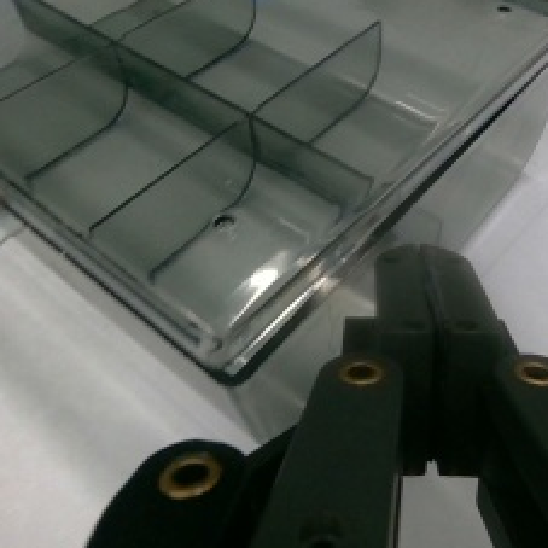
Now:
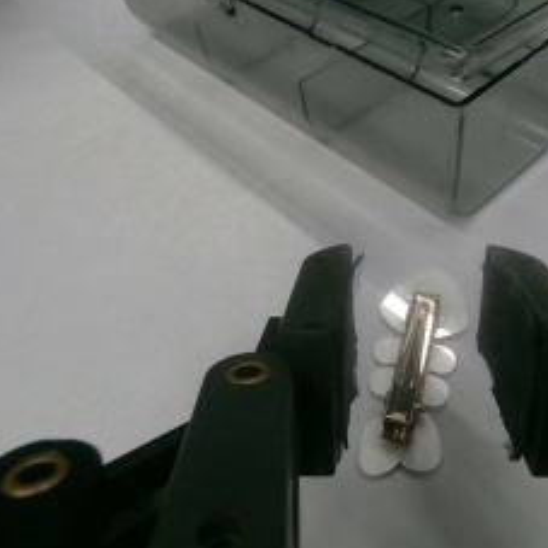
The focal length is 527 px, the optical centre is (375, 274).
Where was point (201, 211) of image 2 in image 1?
out of view
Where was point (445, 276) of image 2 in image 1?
hidden
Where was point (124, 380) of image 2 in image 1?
out of view
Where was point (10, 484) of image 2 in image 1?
on the gripper
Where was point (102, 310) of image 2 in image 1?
out of view
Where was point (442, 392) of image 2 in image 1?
out of view
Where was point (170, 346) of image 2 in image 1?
out of view
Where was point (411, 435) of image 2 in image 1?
out of view
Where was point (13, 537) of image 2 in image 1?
on the gripper
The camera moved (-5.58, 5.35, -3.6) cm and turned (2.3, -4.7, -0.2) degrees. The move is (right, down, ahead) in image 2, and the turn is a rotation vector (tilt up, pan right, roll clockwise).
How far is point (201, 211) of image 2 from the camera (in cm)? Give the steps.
In image 1: out of view, so can't triangulate
Estimated depth ≈ 16.6 cm
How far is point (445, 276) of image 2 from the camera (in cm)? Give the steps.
In image 1: hidden, so can't triangulate
Estimated depth ≈ 14.5 cm
